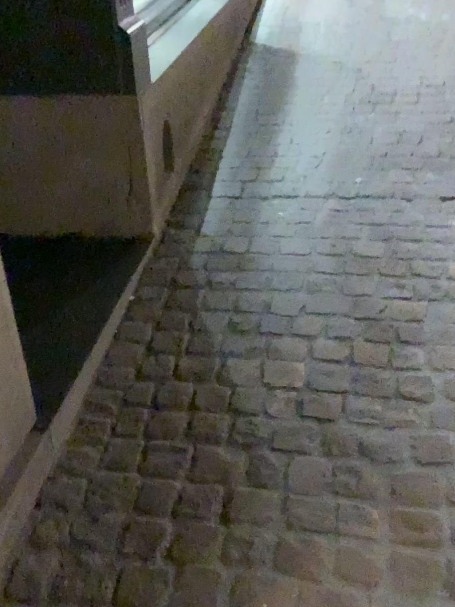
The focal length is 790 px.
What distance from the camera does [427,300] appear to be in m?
2.25

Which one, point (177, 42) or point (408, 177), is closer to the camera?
point (408, 177)

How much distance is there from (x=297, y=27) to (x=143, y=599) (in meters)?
3.90

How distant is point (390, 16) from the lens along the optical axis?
15.7ft

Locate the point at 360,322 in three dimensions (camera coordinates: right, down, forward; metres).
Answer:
(0.36, 0.05, 2.17)

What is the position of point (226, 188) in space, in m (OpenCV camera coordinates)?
(-0.01, -0.42, 2.98)

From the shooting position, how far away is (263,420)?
184 cm

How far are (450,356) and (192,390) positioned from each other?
2.16 ft

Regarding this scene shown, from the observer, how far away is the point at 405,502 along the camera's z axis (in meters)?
1.61

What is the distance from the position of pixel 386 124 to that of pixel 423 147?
0.92 ft

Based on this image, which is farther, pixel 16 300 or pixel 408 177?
pixel 408 177

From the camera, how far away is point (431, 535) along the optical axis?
1531 millimetres

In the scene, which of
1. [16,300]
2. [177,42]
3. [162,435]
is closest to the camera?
[162,435]

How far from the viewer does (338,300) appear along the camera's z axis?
227cm

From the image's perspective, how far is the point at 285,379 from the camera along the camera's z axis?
1.97 m

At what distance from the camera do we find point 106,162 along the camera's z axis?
2485 millimetres

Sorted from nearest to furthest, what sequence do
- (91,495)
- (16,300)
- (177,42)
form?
(91,495) < (16,300) < (177,42)

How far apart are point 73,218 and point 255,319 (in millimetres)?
762

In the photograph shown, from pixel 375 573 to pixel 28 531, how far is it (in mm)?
690

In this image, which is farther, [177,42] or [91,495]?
[177,42]

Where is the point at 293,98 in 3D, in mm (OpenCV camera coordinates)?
(299, -932, 3710)

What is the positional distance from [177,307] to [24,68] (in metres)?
0.86

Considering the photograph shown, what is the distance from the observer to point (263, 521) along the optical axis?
158 cm
